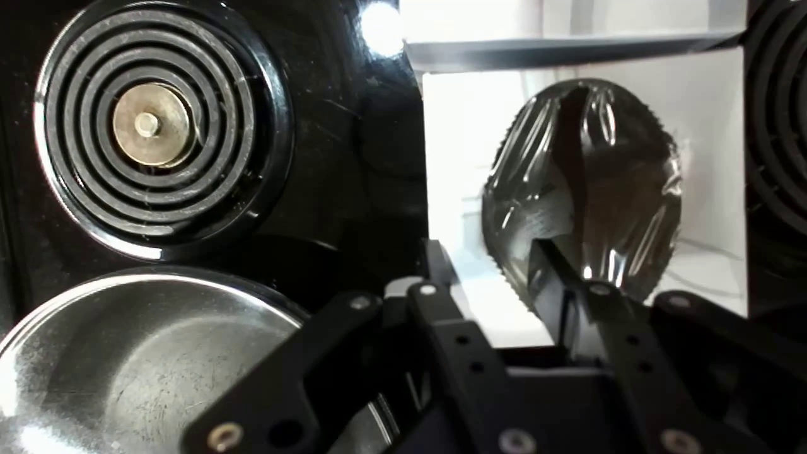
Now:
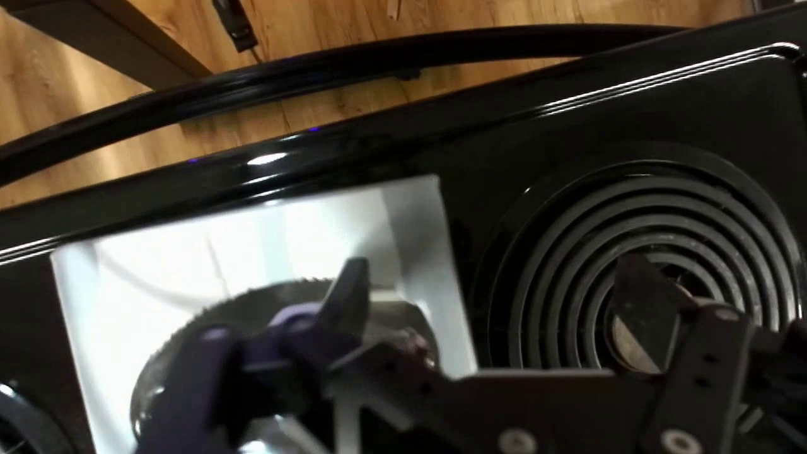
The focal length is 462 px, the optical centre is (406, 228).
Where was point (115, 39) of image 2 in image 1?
out of view
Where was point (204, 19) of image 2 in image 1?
out of view
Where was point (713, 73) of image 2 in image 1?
out of view
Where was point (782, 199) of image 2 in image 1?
out of view
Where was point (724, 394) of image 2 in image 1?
on the gripper
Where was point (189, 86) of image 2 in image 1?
out of view
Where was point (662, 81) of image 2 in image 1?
out of view
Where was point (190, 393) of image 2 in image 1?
on the gripper
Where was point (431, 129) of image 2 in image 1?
out of view
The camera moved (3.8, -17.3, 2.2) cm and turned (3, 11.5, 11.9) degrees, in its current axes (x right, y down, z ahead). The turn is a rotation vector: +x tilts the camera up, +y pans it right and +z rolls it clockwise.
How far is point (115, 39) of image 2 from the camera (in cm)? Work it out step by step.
Same point in image 1: out of view, so can't triangulate
Depth ~ 57.8 cm
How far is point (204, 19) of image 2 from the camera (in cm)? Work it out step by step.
Same point in image 1: out of view, so can't triangulate
Depth ~ 110.4 cm
